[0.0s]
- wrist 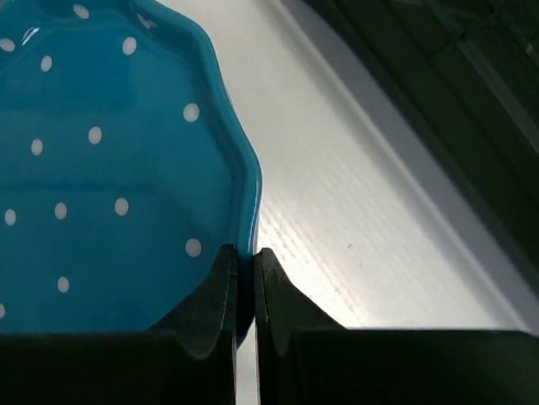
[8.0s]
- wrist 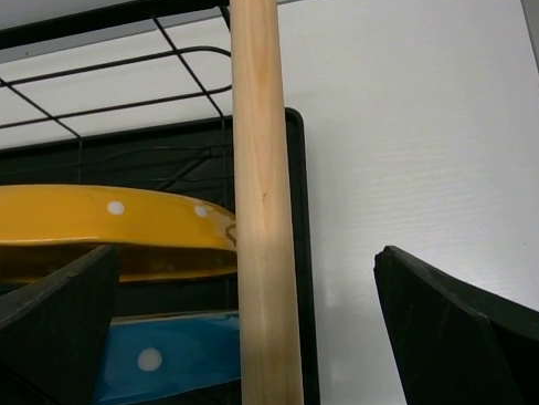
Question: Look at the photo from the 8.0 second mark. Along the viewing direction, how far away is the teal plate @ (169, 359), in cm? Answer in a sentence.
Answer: Seen from the camera, the teal plate @ (169, 359) lies at a depth of 16.1 centimeters.

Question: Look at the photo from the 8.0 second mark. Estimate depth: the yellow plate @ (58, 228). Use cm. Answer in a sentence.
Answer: Along the camera's viewing axis, the yellow plate @ (58, 228) is 15.5 centimeters out.

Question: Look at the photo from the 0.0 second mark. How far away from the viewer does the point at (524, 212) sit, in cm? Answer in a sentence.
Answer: Looking through the camera, the point at (524, 212) is about 25.0 centimeters away.

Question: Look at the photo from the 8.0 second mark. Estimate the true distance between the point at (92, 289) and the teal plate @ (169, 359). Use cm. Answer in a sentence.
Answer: As the crow flies, the point at (92, 289) to the teal plate @ (169, 359) is 5.2 centimeters.

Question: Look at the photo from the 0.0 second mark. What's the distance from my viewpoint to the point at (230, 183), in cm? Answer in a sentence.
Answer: The distance between the lens and the point at (230, 183) is 15.1 centimeters.

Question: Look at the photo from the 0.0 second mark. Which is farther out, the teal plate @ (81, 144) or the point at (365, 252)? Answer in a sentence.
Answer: Comparing the teal plate @ (81, 144) with the point at (365, 252), the object at greater depth is the point at (365, 252).

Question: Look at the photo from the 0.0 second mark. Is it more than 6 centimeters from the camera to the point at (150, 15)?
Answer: Yes.

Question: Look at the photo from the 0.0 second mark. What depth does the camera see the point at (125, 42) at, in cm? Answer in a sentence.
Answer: The point at (125, 42) lies at roughly 17.1 centimeters from the camera.

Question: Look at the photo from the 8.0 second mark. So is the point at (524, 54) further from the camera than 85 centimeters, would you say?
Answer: No.

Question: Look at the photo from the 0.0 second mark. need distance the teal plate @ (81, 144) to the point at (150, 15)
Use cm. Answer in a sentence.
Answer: The teal plate @ (81, 144) and the point at (150, 15) sit about 6.1 centimeters from each other.

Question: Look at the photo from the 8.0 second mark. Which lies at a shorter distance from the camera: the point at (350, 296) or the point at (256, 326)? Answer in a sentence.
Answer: Between the point at (350, 296) and the point at (256, 326), the one closer to the camera is the point at (256, 326).

